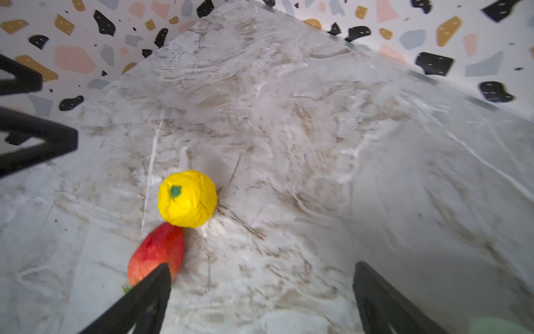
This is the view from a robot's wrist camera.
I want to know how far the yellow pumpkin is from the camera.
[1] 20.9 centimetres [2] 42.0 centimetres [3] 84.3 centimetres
1
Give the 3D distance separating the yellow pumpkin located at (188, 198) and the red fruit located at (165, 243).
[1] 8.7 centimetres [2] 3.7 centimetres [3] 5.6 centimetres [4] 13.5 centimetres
3
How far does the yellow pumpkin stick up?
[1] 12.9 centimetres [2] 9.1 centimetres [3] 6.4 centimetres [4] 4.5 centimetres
3
